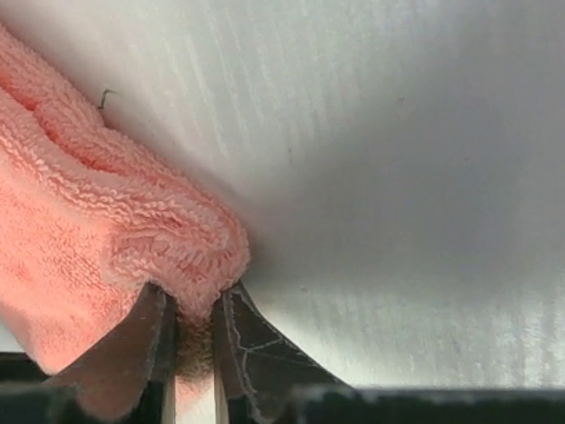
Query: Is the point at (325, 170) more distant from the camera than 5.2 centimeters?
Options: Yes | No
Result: Yes
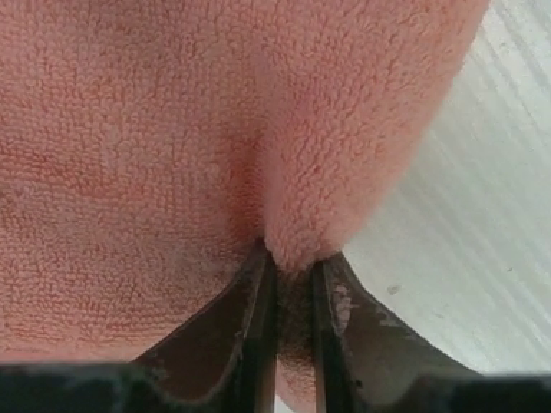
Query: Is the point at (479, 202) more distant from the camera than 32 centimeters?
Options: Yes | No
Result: No
